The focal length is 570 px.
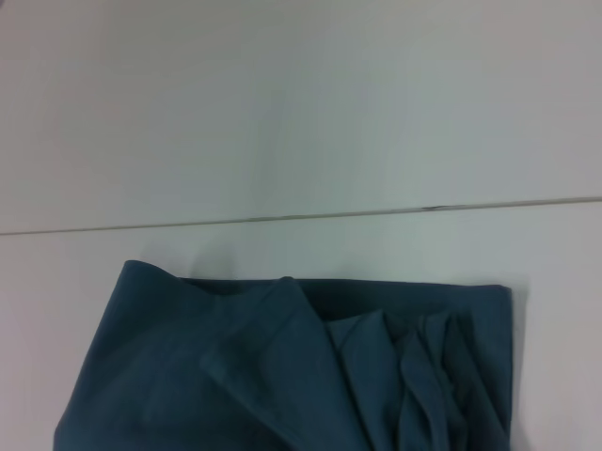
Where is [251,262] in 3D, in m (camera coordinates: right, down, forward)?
(-0.042, 0.026, 0.430)

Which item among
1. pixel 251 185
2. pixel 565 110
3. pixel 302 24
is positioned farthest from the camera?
pixel 302 24

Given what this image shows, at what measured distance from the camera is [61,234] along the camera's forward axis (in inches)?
21.46

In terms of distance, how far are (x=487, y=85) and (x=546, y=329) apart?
0.188m

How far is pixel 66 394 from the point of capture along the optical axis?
0.443 meters

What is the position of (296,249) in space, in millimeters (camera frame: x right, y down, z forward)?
(-7, 16, 419)

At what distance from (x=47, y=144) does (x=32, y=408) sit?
30.5 centimetres

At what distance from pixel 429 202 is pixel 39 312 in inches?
13.74

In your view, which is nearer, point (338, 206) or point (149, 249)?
point (338, 206)

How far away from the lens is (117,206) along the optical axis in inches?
20.87

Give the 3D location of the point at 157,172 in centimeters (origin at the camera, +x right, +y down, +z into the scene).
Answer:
(-13.8, -5.2, 53.0)

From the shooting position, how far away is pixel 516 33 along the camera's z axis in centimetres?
43.0

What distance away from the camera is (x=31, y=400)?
17.96 inches

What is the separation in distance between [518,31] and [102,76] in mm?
450

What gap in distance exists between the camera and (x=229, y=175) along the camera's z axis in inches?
19.19

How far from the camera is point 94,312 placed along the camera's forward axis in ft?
1.556

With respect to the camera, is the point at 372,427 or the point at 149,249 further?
the point at 149,249

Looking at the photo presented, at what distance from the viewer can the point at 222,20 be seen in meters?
0.607

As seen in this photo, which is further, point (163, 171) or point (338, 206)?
point (163, 171)

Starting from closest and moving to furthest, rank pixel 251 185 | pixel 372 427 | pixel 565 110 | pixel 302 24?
pixel 372 427 < pixel 565 110 < pixel 251 185 < pixel 302 24

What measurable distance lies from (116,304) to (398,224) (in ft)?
0.647

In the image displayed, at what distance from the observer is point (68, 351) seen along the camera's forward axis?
46.5cm

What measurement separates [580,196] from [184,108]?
0.368 m
